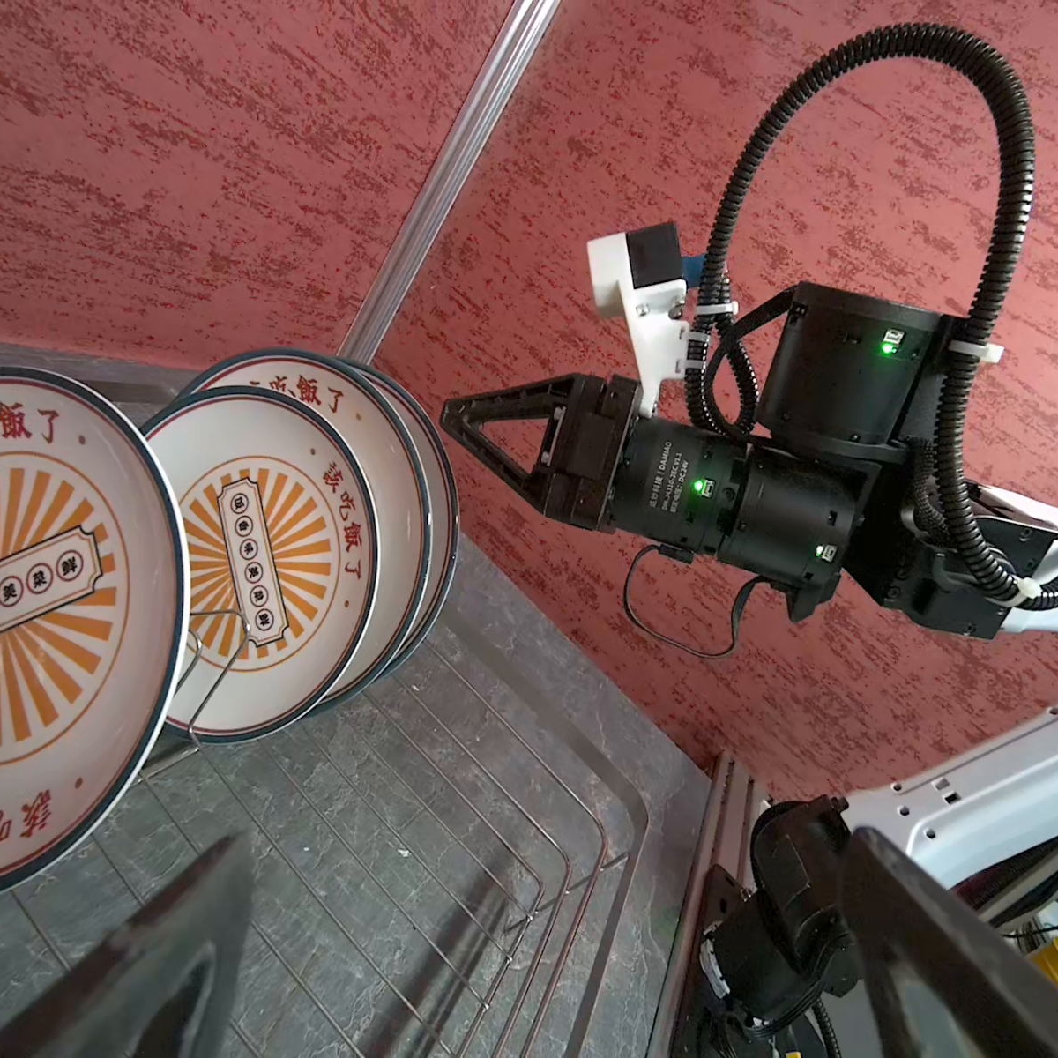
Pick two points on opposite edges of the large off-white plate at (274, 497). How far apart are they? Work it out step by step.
Actual size ≈ 17.4 cm
Edges: (253, 388), (281, 725)
Size in pixels = √((281 − 253)² + (725 − 388)²) = 338 px
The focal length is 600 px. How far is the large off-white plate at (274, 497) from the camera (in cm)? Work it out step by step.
Distance from the camera = focal length × actual size ÷ size in pixels = 600 × 17.4 ÷ 338 = 30.9 cm
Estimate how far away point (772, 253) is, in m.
0.680
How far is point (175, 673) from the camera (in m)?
0.203
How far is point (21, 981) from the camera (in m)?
0.229
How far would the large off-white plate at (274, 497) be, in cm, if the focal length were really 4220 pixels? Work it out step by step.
Distance from the camera = focal length × actual size ÷ size in pixels = 4220 × 17.4 ÷ 338 = 217.2 cm
